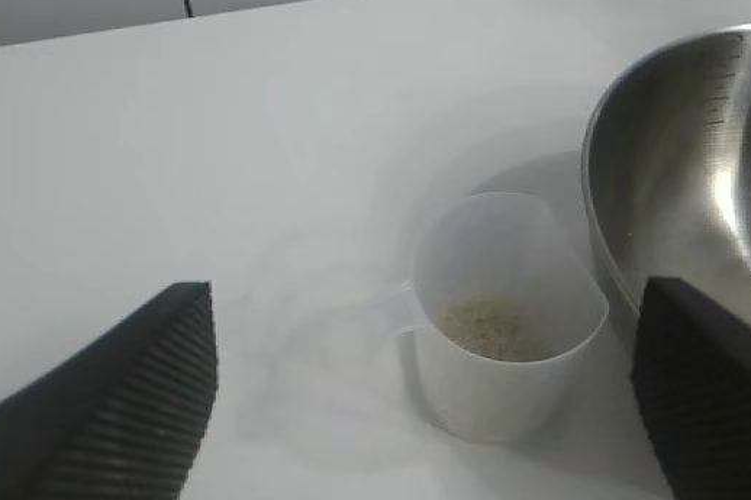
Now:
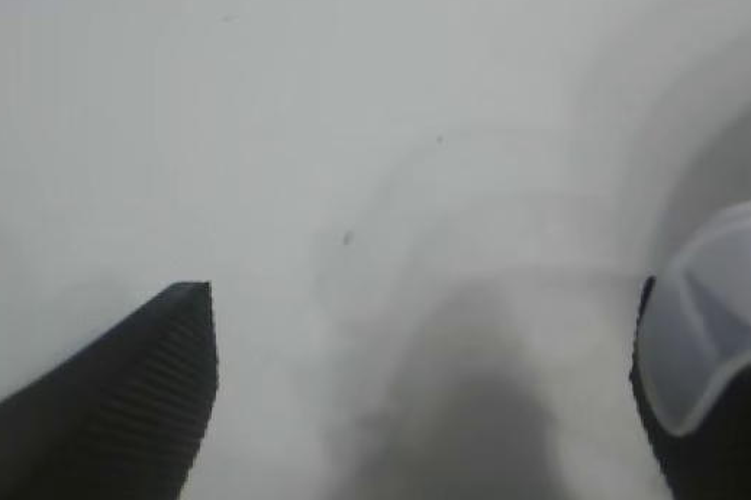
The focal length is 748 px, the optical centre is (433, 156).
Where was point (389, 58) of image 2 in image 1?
[261, 182]
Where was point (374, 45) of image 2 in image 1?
[251, 173]
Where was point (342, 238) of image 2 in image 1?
[244, 299]
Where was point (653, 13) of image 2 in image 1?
[419, 140]
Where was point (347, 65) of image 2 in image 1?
[235, 189]
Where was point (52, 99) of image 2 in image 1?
[47, 227]
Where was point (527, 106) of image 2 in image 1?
[345, 208]
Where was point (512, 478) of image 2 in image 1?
[340, 410]
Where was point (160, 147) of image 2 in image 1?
[125, 254]
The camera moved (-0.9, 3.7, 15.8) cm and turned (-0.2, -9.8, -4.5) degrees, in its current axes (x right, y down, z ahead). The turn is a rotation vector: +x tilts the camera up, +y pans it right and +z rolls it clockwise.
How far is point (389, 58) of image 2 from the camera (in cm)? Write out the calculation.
In image 1: (261, 182)
Lens distortion: small
With the camera's turn undone = (261, 182) rotated by (0.2, 9.8, 4.5) degrees = (390, 170)
Disparity in y = 170 - 58 = 112 px
Pixels from centre = 170 - 156 = 14 px
Depth = (focal length * move down - pixels from centre * move ahead) / disparity = (748 * 3.7 - 14 * 15.8) / 112 = (2767.6 - 221.2) / 112 = 2546.4 / 112 = 22.7 cm
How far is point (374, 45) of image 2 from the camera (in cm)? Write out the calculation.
In image 1: (251, 173)
Lens distortion: small
With the camera's turn undone = (251, 173) rotated by (0.2, 9.8, 4.5) degrees = (382, 161)
Disparity in y = 161 - 45 = 116 px
Pixels from centre = 161 - 156 = 5 px
Depth = (focal length * move down - pixels from centre * move ahead) / disparity = (748 * 3.7 - 5 * 15.8) / 116 = (2767.6 - 79) / 116 = 2688.6 / 116 = 23.2 cm
